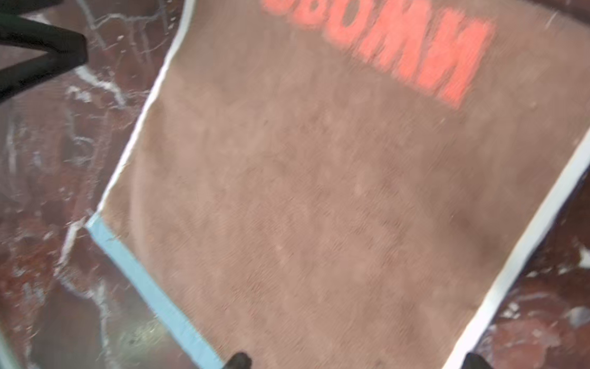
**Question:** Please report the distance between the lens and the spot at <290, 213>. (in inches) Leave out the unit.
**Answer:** 8.6

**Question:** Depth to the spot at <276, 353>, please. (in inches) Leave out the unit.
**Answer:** 8.5

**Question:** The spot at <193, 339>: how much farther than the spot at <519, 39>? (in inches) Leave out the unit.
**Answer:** 4.2

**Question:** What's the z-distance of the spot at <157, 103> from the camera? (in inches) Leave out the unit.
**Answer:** 11.1

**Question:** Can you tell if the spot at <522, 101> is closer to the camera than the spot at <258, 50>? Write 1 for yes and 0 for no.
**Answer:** 1

